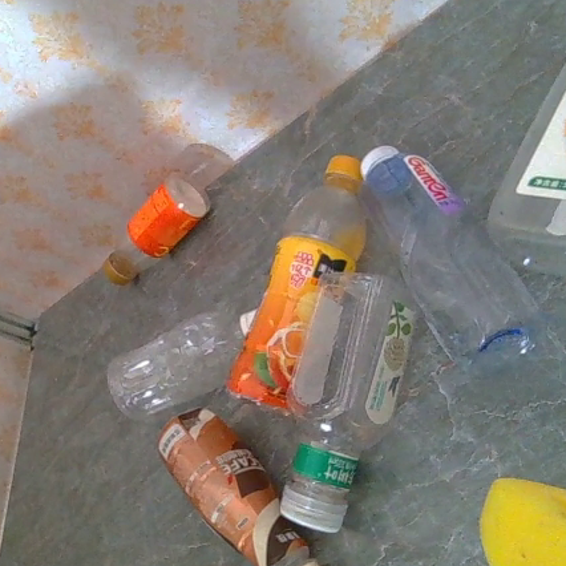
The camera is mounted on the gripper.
So if I just push forward from here, do I pass within 4 cm of the orange juice bottle at (320, 242)? (yes/no) Answer: No.
how far in front of the tool tip is the blue-capped bottle at (480, 311), along the approach
Reply in plain English. Answer: 18.0 cm from the fingertips.
Horizontally speaking, is the blue-capped bottle at (480, 311) right of the tool tip? (yes/no) Answer: Yes.
Ignoring left-right and up-down, how far ahead of the fingers along the gripper's pointing direction is the orange juice bottle at (320, 242)? Reply in plain English. Answer: Close to 29.1 cm.
